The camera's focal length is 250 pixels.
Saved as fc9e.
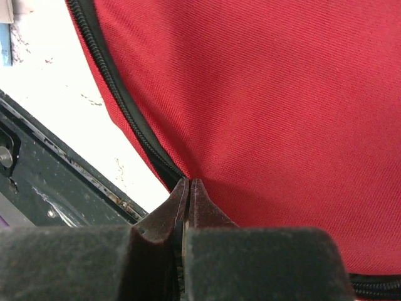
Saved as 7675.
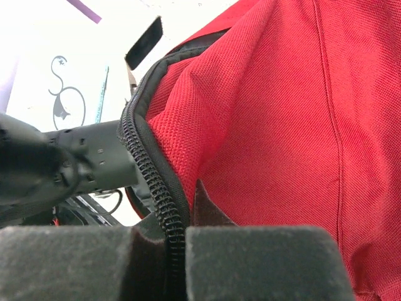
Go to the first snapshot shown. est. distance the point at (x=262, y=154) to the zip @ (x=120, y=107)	95 mm
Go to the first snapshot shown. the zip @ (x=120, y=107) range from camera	158 mm
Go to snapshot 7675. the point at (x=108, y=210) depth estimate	409 mm
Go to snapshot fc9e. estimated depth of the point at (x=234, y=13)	137 mm
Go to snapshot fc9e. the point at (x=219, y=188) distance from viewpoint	161 mm
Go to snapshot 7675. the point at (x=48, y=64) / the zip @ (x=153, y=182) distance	495 mm
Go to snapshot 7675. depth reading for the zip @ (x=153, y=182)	97 mm
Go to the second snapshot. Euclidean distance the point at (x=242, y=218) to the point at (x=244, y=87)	99 mm
